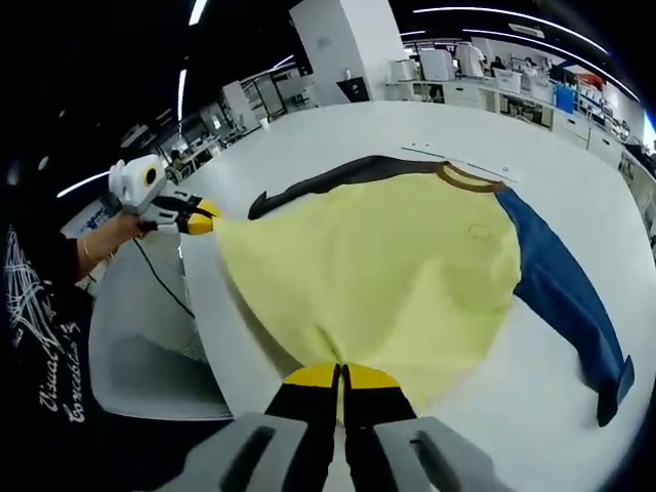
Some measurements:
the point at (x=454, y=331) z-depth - 7 inches.
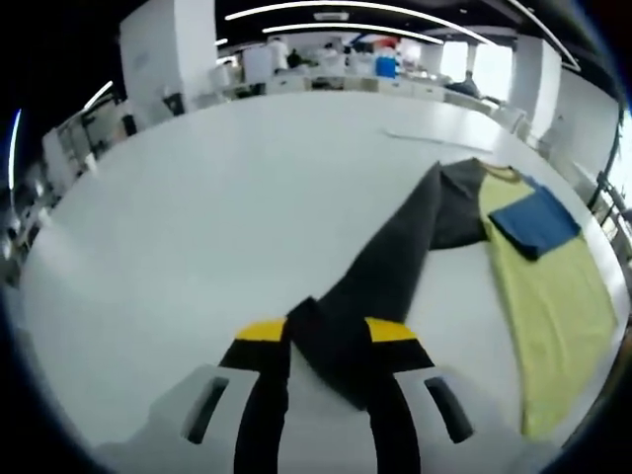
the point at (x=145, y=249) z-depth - 7 inches.
